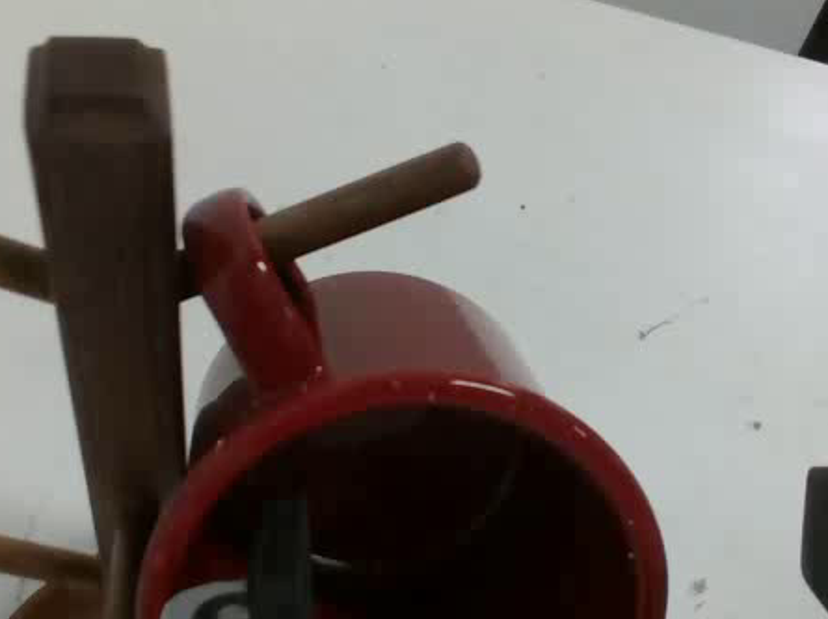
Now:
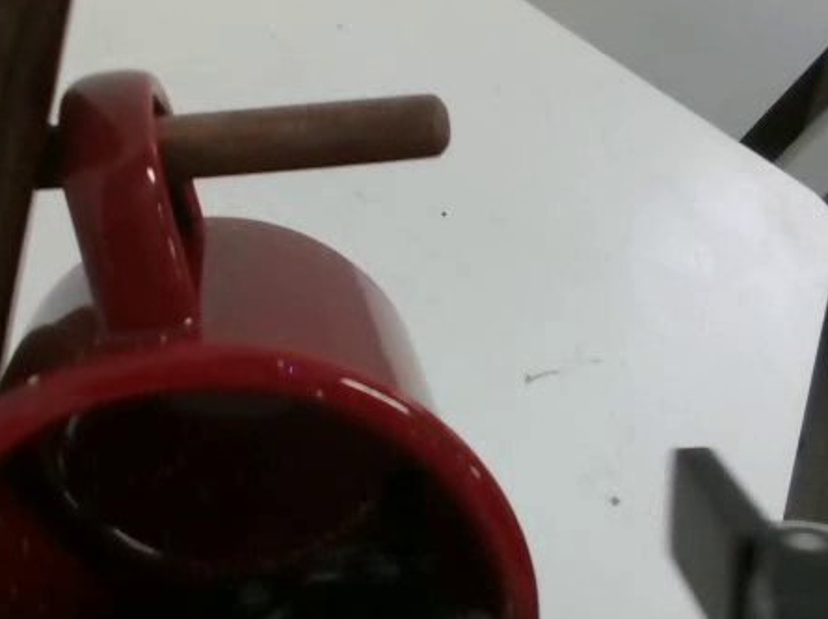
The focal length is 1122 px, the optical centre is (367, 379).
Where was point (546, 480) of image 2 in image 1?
[684, 424]
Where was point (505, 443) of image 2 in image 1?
[636, 399]
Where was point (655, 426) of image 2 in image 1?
[777, 346]
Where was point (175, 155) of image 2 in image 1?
[276, 244]
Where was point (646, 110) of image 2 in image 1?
[691, 53]
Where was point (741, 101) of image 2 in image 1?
[791, 9]
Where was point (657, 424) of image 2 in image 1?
[779, 344]
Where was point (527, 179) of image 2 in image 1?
[593, 152]
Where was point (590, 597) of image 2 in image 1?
[756, 520]
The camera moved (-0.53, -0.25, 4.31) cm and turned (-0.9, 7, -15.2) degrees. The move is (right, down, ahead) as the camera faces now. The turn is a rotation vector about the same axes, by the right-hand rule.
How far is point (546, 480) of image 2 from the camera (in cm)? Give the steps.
Match in image 1: (684, 424)
Lens distortion: small
With the camera's turn undone = (684, 424) rotated by (0.9, -7, 15.2) degrees = (522, 467)
Parallax in x = 522 − 546 = -24 px
Pixels from centre = 522 − 367 = 155 px
Depth = (focal length × move right − pixels from centre × move ahead) ÷ parallax = (1122 × (-0.53) − 155 × 4.31) ÷ (-24) = (-594.66 − 668.05) ÷ (-24) = -1262.71 ÷ (-24) = 52.6 cm
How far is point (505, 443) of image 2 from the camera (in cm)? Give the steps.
Match in image 1: (636, 399)
Lens distortion: small
With the camera's turn undone = (636, 399) rotated by (0.9, -7, 15.2) degrees = (484, 432)
Parallax in x = 484 − 505 = -21 px
Pixels from centre = 484 − 367 = 117 px
Depth = (focal length × move right − pixels from centre × move ahead) ÷ parallax = (1122 × (-0.53) − 117 × 4.31) ÷ (-21) = (-594.66 − 504.27) ÷ (-21) = -1098.93 ÷ (-21) = 52.3 cm
